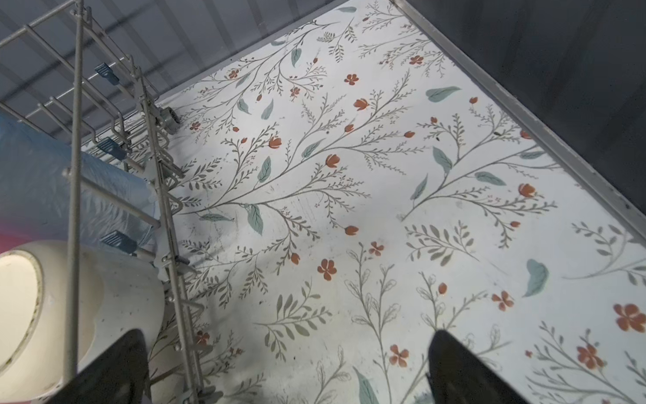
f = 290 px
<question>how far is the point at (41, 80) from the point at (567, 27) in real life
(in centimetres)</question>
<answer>Straight line: 60.5 cm.</answer>
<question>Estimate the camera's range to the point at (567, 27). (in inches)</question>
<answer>I'd estimate 10.1 in.</answer>
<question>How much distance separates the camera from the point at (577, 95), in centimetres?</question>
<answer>About 27.6 cm from the camera.</answer>
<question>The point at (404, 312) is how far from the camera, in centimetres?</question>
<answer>It's about 24.1 cm away.</answer>
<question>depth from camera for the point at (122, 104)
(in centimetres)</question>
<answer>It's roughly 42.9 cm from the lens.</answer>
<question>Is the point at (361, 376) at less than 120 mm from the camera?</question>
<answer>No.</answer>
